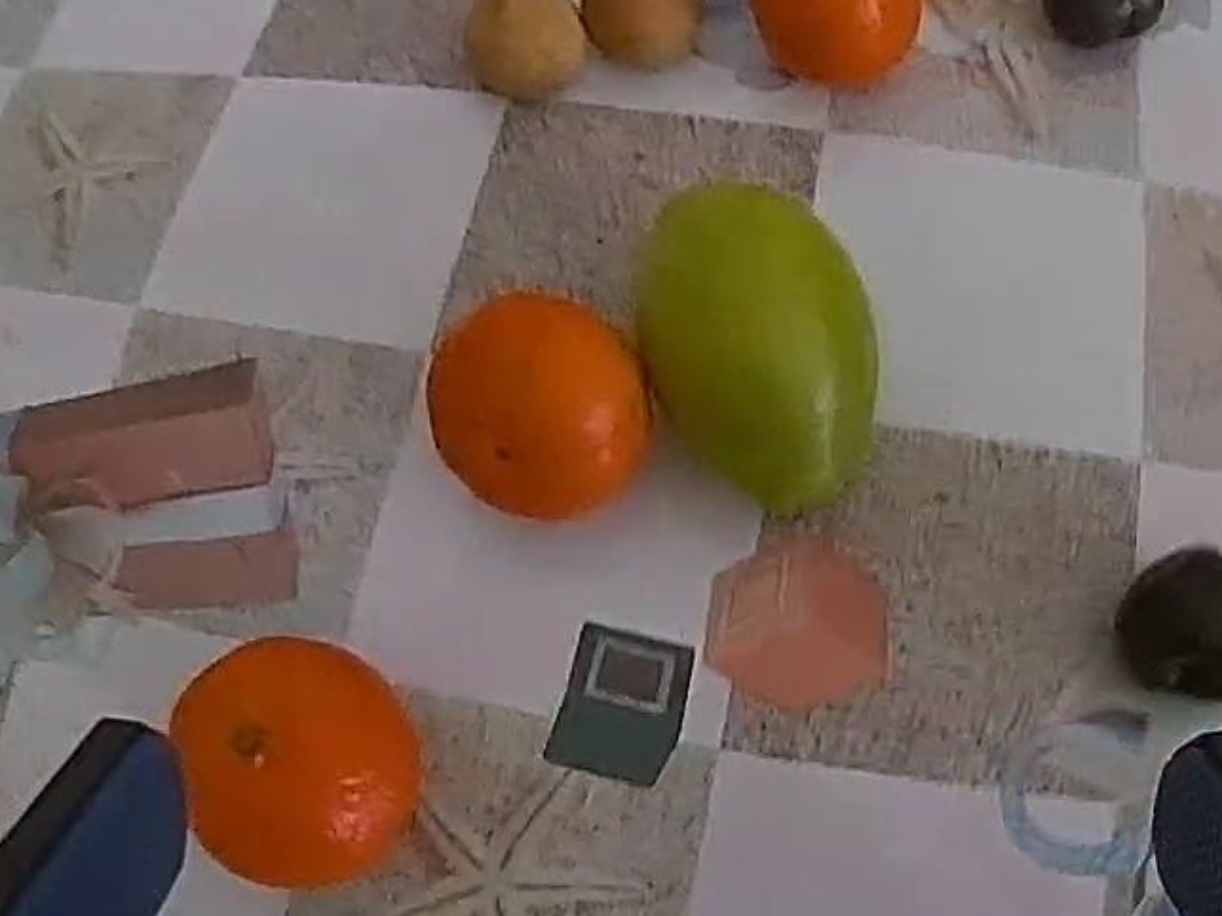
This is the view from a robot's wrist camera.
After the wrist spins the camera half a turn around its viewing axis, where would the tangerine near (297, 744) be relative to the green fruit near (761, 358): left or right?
right
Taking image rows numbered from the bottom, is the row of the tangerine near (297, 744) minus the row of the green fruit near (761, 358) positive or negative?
negative
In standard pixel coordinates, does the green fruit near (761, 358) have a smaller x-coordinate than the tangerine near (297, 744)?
no
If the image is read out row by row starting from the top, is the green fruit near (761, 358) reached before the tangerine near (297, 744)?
yes
